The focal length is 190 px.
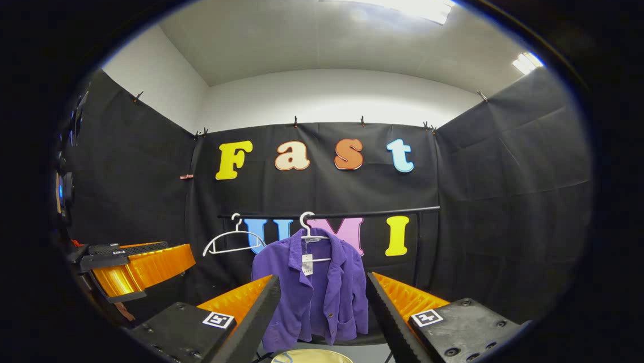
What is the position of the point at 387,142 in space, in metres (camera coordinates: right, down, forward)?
(0.477, -0.329, 1.232)

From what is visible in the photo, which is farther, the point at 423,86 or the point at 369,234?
the point at 423,86

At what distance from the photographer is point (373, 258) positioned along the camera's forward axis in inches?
38.70

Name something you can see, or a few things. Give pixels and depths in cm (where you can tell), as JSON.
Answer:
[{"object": "black rail", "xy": [332, 213]}, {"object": "purple jacket", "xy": [315, 299], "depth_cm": 53.2}, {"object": "empty white hanger", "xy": [233, 241]}]

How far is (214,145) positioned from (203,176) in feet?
0.963

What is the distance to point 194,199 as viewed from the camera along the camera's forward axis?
104.1 cm

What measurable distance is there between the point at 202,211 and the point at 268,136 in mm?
762

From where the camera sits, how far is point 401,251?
98.3 cm

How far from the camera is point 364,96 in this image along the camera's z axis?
1739 mm

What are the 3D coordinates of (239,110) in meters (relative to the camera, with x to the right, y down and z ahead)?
(-0.903, -0.903, 1.718)

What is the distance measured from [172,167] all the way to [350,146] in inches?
49.91

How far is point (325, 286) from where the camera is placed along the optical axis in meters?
0.546

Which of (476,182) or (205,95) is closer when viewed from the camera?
(476,182)

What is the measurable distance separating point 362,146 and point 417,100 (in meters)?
1.317

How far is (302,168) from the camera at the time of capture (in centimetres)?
116.1

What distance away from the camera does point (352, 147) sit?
1209 mm

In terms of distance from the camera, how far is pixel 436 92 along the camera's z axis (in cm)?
182.7
